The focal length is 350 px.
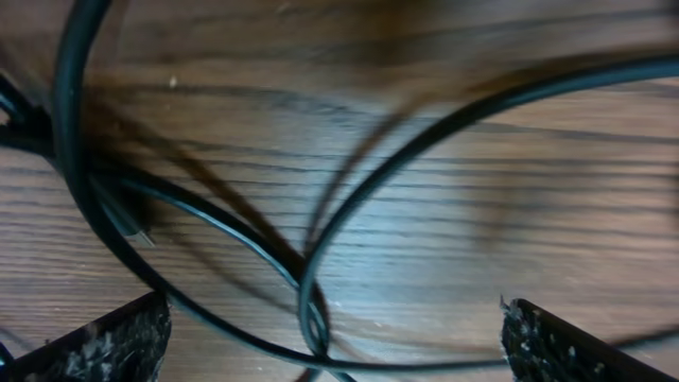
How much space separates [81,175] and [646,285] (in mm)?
164

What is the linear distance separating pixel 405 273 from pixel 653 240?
0.236 ft

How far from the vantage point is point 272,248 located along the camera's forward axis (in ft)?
0.338

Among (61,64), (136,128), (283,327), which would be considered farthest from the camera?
(283,327)

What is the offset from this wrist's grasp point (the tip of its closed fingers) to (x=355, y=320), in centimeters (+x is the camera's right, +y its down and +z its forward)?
(0.7, 1.4, 3.3)

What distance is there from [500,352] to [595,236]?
0.069 metres

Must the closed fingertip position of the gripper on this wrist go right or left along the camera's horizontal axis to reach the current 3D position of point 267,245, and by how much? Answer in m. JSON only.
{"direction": "left", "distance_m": 0.021}

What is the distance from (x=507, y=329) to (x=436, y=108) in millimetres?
65

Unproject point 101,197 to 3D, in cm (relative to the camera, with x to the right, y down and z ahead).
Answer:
(-5.7, 0.1, 8.2)

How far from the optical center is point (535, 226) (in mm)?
97

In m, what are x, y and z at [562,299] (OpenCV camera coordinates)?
(0.077, 0.037, 0.118)

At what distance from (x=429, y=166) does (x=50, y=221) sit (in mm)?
109

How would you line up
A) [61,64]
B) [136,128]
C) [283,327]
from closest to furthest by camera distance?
[61,64], [136,128], [283,327]

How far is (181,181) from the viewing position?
0.090m

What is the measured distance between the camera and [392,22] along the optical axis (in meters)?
0.065

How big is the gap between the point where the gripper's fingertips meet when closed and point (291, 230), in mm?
27

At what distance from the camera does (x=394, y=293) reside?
0.118m

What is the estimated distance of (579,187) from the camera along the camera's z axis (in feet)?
0.290

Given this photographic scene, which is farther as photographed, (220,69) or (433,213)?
(433,213)

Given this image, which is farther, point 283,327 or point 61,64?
point 283,327

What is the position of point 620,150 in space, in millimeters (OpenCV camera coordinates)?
(67, -10, 81)

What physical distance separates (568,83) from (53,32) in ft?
0.340

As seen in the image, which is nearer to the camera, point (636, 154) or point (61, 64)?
point (61, 64)

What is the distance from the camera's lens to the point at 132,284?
11.8 cm

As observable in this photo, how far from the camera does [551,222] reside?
3.78 inches

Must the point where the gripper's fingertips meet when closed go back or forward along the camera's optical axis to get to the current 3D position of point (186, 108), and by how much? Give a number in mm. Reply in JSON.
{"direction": "back", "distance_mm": 18}

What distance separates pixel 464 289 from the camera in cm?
11.5
